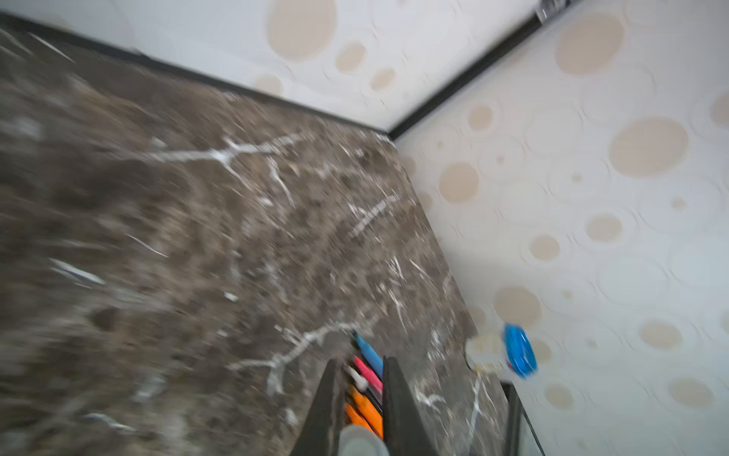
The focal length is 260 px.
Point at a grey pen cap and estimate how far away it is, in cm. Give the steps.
Pixel: (361, 442)
Opposite edges: (339, 440), (381, 440)
Apparent size = 381 - 339 = 42 px
Physical size ≈ 1.1 cm
Depth = focal length * physical size / apparent size = 260 * 1.1 / 42 = 6.8 cm
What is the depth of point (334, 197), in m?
0.421
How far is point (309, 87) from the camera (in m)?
0.463
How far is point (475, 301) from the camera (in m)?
0.715
